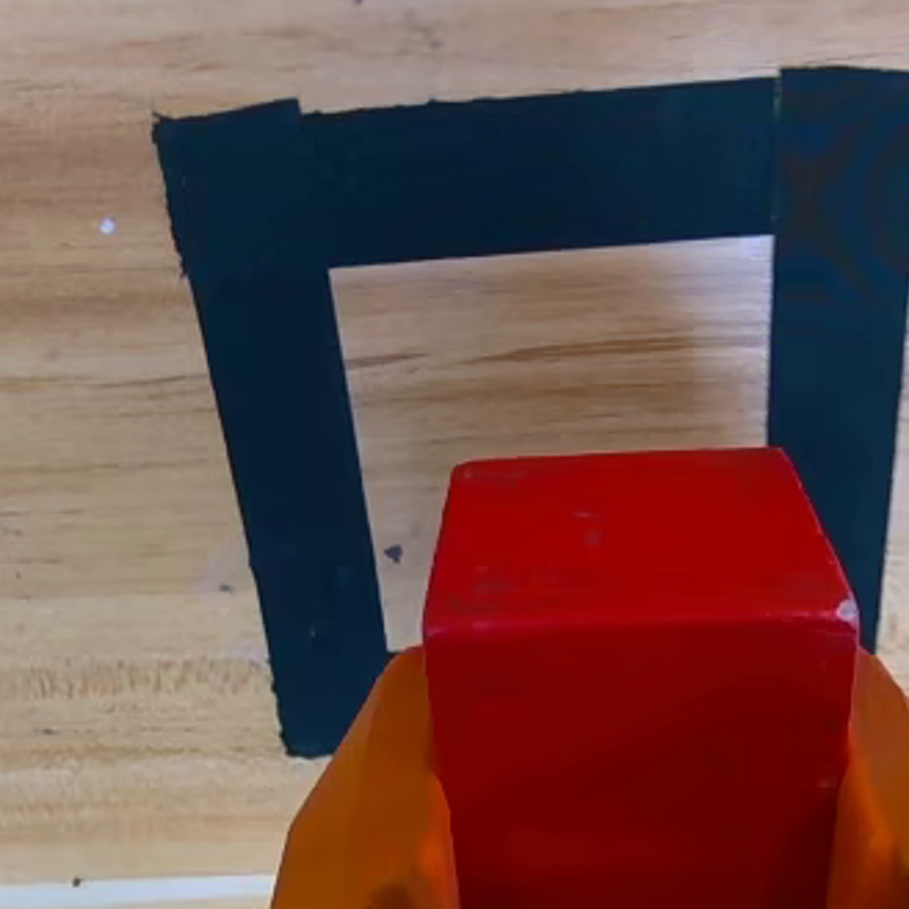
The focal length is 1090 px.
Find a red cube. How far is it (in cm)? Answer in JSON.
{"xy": [645, 611], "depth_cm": 9.9}
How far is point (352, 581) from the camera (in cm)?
17.6
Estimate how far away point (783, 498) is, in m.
0.12
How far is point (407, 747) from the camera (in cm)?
11.4
